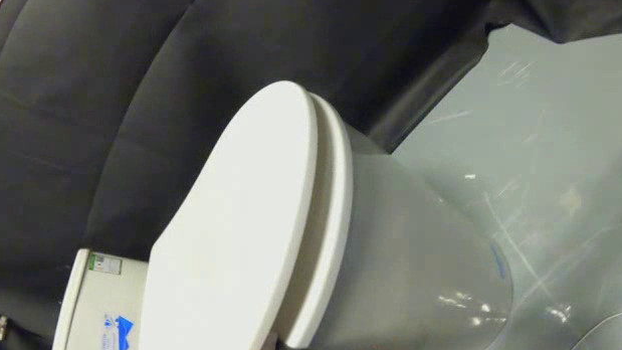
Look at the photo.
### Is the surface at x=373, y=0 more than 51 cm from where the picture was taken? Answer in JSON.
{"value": true}

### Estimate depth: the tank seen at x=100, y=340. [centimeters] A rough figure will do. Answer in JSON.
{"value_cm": 36}

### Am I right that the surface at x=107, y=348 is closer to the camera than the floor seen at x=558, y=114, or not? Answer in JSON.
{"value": true}

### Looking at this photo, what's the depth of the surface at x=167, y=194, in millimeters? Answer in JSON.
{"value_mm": 764}

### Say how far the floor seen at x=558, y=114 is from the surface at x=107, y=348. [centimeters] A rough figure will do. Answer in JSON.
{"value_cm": 110}

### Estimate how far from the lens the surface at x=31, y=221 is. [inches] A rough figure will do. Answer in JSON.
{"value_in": 24}

